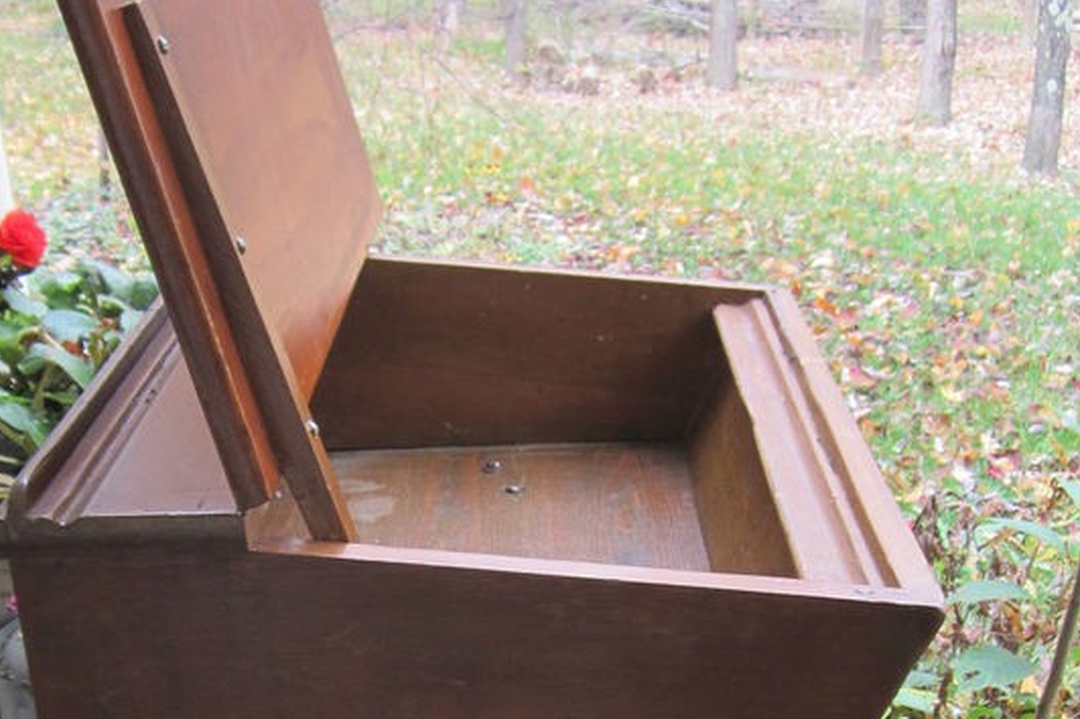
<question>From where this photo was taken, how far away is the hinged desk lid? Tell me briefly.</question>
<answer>Close to 119.5 centimetres.</answer>
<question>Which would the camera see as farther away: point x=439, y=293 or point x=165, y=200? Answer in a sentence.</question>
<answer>Point x=439, y=293 is farther.</answer>
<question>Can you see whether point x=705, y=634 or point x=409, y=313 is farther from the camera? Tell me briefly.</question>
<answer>Looks like point x=409, y=313.</answer>
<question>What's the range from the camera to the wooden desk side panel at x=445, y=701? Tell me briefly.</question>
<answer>Estimated at 117.7 centimetres.</answer>
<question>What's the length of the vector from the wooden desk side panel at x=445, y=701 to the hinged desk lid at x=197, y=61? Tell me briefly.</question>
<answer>Looks like 36.2 centimetres.</answer>
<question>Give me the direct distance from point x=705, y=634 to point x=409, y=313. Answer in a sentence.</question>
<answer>The distance is about 51.3 centimetres.</answer>
